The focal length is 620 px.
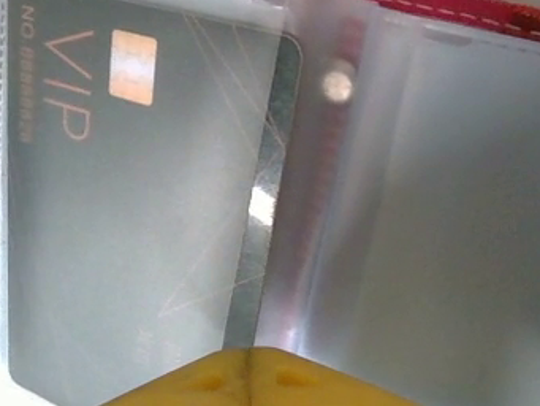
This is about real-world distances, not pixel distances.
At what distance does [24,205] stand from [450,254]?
8.2 cm

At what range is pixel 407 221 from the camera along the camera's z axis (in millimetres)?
95

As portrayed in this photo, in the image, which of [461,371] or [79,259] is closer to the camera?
[461,371]

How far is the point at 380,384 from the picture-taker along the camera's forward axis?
10.8cm

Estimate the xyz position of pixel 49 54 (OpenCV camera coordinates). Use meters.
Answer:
(-0.040, -0.027, 0.108)

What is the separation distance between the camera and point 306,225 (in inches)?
4.04

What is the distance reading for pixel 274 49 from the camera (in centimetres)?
9.2

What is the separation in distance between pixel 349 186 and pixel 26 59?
63 millimetres

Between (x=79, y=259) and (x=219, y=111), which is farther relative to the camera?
(x=79, y=259)

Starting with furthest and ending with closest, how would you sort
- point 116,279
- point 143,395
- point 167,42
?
point 116,279 > point 167,42 > point 143,395

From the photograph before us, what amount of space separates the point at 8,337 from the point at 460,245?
10.1 centimetres

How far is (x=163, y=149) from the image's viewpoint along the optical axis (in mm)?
105

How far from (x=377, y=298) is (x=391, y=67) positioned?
0.037 meters

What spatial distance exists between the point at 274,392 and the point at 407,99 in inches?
1.73

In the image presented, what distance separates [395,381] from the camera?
0.107m

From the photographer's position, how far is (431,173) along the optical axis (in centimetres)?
9.1

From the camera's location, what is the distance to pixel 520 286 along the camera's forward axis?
9.2cm

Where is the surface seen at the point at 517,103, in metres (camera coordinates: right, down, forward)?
(0.033, -0.013, 0.083)

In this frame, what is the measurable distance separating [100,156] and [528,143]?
2.78 inches

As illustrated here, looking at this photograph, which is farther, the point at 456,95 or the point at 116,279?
the point at 116,279

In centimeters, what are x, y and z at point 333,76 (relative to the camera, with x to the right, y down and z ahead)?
(0.9, -1.9, 9.2)

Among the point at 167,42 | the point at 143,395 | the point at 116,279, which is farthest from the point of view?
the point at 116,279

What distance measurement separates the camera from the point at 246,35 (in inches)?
3.66
